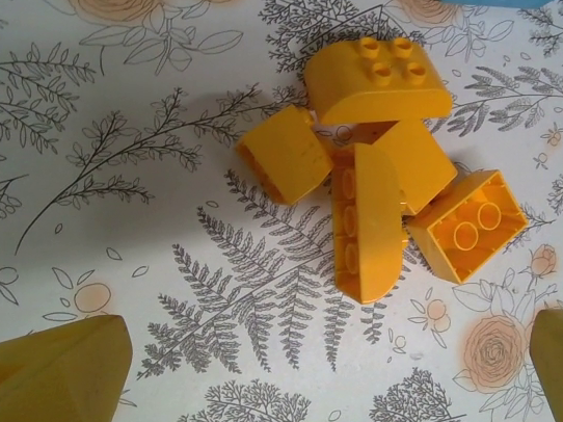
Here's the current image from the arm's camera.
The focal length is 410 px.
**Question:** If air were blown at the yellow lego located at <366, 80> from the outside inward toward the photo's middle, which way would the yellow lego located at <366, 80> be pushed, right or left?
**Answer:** left

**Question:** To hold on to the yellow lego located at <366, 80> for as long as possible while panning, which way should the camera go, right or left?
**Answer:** right

